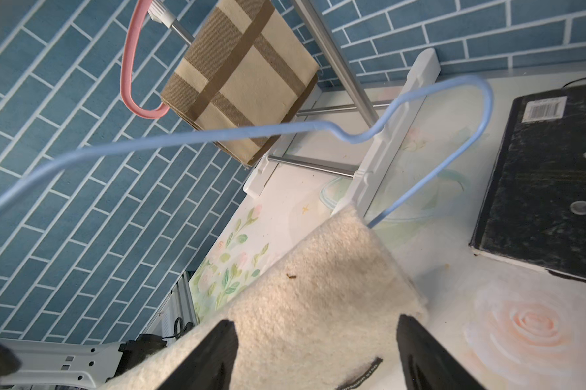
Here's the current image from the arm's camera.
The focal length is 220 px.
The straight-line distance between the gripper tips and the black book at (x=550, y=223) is 27.8 cm.
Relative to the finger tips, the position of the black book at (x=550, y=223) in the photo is higher.
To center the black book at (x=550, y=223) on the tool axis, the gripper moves 24.2 cm to the right and 3.3 cm down.
